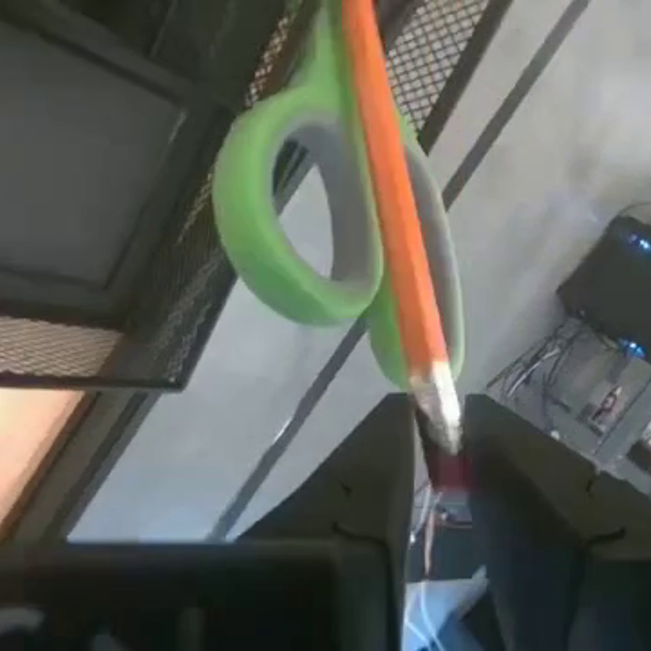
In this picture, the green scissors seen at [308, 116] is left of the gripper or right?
Left
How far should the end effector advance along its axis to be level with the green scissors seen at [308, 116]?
0.025 meters
